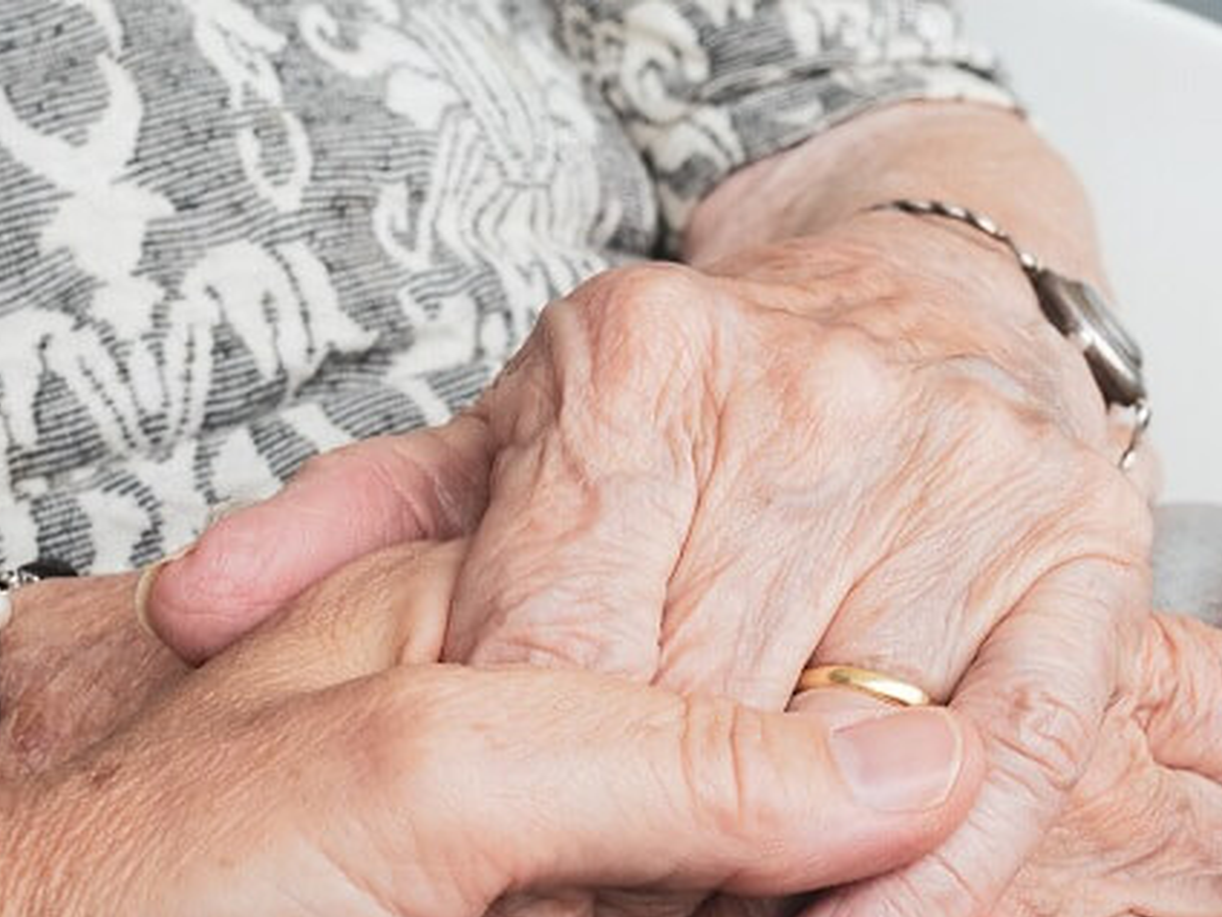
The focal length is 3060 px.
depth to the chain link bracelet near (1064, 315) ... 0.377 m
